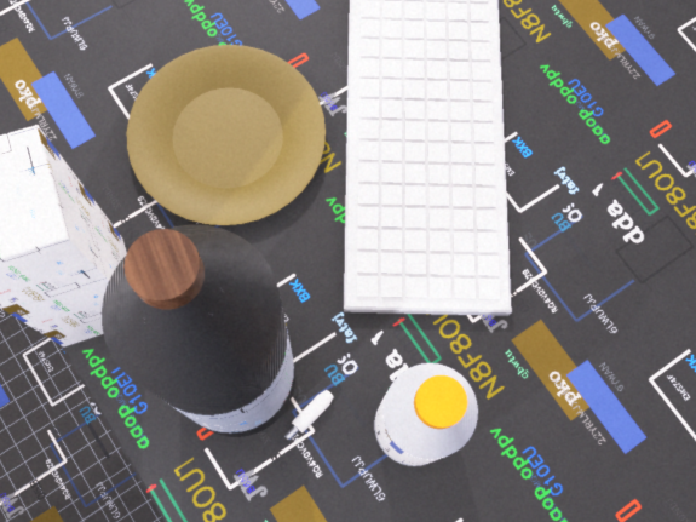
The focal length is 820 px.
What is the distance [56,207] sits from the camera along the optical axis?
44.8cm

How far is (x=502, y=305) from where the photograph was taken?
0.638 metres

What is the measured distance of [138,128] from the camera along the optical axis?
26.49 inches

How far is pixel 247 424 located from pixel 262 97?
0.286m

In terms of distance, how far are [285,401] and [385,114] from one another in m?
0.250

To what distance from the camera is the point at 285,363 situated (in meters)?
0.493

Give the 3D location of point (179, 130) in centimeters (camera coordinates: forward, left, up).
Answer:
(68.3, 14.0, 10.9)

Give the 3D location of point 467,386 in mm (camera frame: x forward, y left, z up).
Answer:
(520, -76, -79)

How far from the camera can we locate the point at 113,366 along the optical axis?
24.81 inches

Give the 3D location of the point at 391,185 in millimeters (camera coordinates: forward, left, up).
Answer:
(661, -35, 60)

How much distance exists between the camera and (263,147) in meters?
0.681

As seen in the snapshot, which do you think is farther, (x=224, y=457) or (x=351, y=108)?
(x=351, y=108)

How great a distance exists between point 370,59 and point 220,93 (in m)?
0.130

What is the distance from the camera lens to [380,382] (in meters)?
0.633

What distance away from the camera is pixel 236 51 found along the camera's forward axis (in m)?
0.695

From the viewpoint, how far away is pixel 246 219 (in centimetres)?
65.2

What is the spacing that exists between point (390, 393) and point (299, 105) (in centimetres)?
27.7

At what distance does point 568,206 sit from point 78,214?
390mm

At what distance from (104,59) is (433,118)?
286 mm
